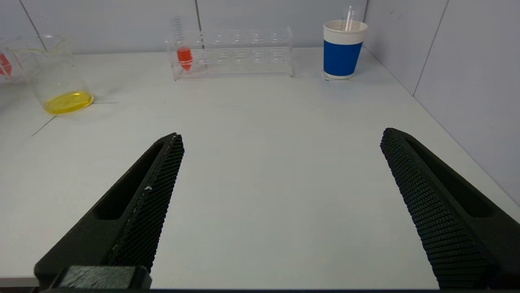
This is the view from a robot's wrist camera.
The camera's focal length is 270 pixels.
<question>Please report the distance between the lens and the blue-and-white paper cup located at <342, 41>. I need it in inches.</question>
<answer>roughly 17.7in</answer>
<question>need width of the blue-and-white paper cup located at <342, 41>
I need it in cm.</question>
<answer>roughly 6.3cm</answer>
